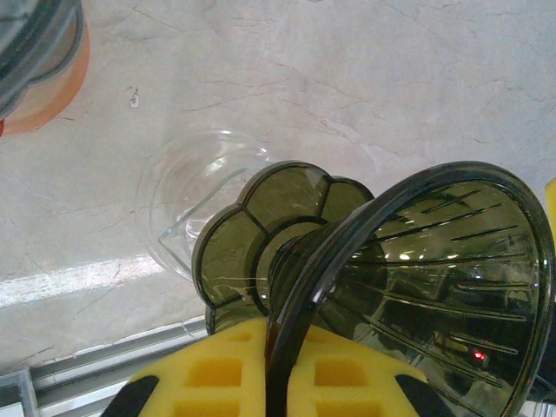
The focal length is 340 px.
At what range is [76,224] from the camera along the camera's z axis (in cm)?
21.4

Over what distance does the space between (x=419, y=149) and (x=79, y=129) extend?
297mm

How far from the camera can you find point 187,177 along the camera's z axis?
240 millimetres

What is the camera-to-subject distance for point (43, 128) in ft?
0.639

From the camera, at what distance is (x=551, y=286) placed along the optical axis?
112 mm

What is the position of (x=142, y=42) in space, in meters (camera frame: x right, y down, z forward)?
(-0.081, -0.103, 0.208)

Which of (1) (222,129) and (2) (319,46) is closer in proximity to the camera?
(1) (222,129)

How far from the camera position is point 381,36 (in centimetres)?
29.0

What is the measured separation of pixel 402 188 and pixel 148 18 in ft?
0.667

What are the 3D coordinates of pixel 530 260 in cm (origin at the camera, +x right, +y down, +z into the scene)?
(8.5, 1.7, 11.2)

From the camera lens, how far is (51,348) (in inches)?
8.77

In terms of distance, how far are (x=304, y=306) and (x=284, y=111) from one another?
0.717ft

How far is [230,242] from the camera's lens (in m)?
0.141

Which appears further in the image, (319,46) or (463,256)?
(319,46)

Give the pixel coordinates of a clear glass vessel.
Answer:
[195,195]

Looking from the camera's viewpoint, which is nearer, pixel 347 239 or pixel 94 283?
pixel 347 239

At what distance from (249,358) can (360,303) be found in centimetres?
8.8

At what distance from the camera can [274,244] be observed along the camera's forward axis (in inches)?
5.49
